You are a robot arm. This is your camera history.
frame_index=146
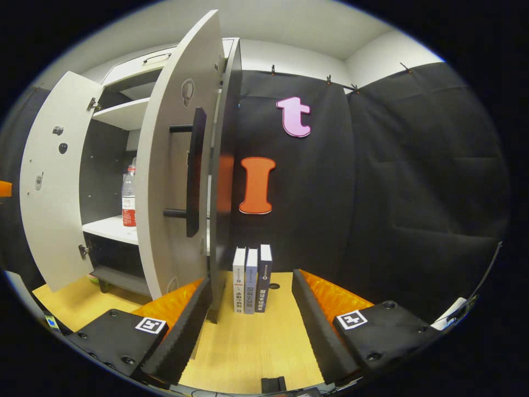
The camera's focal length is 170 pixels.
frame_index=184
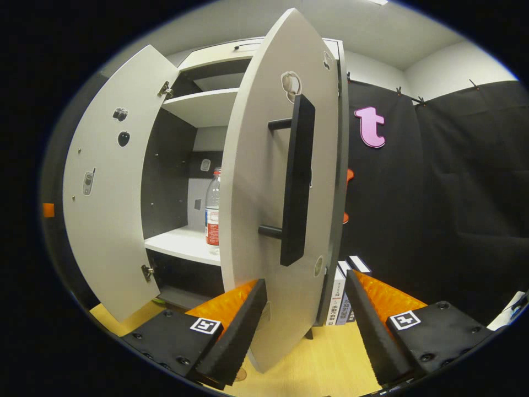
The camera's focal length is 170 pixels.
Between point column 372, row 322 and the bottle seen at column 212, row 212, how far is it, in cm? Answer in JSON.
{"estimate_cm": 35.4}
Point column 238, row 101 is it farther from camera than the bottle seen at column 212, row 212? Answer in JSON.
{"estimate": false}
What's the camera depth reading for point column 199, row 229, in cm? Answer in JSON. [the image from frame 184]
{"estimate_cm": 60.0}
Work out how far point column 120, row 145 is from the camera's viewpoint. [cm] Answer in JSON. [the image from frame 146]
{"estimate_cm": 48.9}
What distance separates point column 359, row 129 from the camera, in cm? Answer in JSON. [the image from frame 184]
{"estimate_cm": 65.3}
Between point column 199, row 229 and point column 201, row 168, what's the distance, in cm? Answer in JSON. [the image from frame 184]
{"estimate_cm": 26.7}
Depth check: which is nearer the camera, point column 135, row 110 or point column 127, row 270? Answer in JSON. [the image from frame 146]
{"estimate": "point column 135, row 110"}
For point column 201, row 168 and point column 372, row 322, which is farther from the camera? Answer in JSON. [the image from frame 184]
{"estimate": "point column 201, row 168"}
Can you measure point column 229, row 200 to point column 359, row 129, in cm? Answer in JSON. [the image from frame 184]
{"estimate_cm": 82.3}
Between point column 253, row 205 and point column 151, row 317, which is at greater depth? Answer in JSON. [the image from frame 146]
{"estimate": "point column 253, row 205"}
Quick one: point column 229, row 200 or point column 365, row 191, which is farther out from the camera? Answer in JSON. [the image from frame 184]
{"estimate": "point column 365, row 191"}
